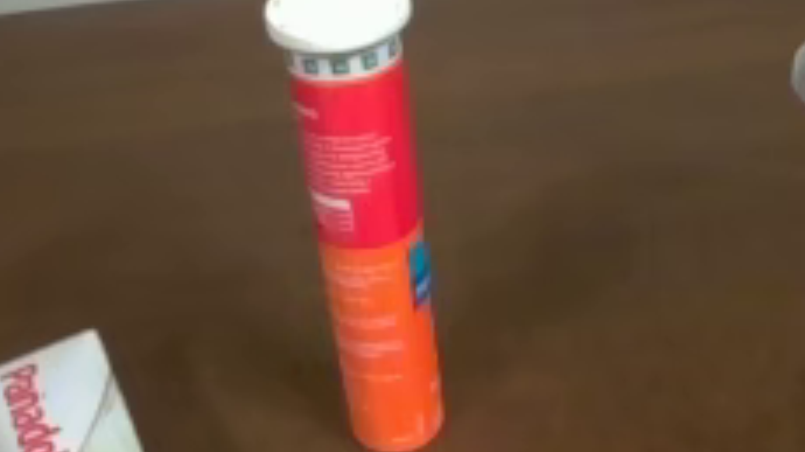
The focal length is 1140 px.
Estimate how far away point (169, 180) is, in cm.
46.1
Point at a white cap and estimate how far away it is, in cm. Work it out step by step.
Position in the image: (337, 12)
Edges: (267, 14), (407, 14)
Apparent span = 407 - 267 = 140 px
Real span ≈ 3.3 cm
Distance = focal length × real span / apparent span = 1140 × 3.3 / 140 = 26.9 cm
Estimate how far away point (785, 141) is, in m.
0.437
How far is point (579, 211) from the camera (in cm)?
41.3
